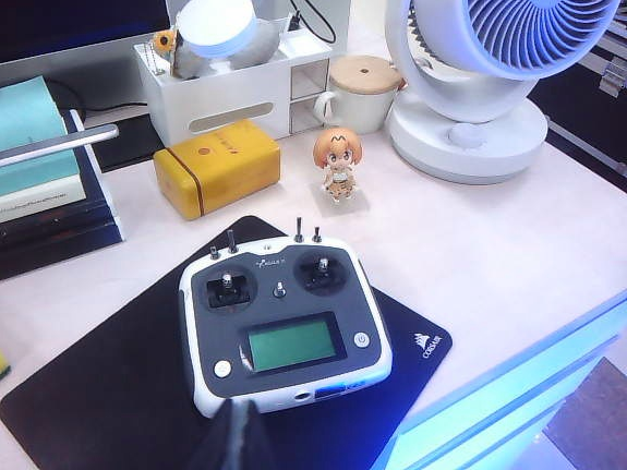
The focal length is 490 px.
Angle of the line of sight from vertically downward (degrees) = 44
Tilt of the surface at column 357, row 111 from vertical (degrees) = 5
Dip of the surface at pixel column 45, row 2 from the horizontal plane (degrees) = 88
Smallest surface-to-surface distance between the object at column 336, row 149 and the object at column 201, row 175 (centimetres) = 4.5
